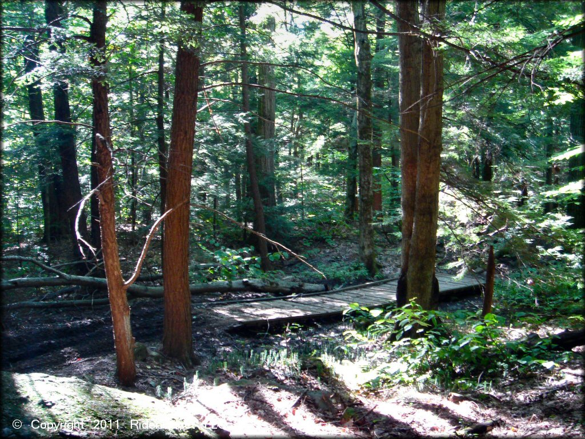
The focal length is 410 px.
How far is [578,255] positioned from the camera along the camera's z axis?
7305 mm

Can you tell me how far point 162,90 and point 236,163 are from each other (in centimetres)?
461

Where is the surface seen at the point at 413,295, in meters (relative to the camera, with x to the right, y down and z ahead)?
(2.02, 1.27, 6.82)

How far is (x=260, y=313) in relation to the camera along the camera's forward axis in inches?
346

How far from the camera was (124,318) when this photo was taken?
457 cm

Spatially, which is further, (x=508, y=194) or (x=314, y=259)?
(x=314, y=259)

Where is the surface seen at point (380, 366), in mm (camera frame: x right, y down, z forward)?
(1067, 1771, 4953)

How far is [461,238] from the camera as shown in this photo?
29.0 ft

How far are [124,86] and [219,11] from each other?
3.56 metres

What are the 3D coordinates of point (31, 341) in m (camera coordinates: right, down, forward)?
(-4.36, 2.04, 6.86)

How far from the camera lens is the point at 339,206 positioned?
22453 mm

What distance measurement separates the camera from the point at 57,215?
15.1 m

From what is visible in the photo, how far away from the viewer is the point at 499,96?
4.89 metres

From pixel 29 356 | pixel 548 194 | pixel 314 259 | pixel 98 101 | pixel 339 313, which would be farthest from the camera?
pixel 314 259

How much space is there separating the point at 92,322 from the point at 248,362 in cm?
368

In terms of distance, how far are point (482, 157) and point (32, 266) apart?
13571mm

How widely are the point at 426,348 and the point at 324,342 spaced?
118 inches

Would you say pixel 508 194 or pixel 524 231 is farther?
pixel 508 194

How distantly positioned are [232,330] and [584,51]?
294 inches

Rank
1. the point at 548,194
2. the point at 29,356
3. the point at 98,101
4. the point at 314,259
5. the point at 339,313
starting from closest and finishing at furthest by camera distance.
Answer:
the point at 98,101 → the point at 29,356 → the point at 548,194 → the point at 339,313 → the point at 314,259

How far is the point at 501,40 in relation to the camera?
4898 millimetres

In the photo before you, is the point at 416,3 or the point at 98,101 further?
the point at 416,3

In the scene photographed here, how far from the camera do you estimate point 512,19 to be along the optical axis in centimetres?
1210
